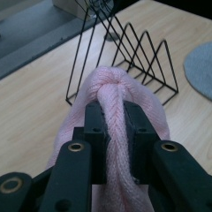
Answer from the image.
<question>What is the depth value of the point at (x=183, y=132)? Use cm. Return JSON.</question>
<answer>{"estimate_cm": 36.9}</answer>
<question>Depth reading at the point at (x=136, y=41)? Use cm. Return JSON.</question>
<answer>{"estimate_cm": 54.5}</answer>
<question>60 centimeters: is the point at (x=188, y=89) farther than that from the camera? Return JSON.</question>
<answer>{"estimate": false}</answer>
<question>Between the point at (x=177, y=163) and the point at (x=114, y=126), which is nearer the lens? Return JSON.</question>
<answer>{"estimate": "point at (x=177, y=163)"}</answer>
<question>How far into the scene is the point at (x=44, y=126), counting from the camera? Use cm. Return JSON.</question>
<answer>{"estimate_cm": 39.2}</answer>
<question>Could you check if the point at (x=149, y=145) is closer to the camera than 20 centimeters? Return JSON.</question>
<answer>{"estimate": true}</answer>
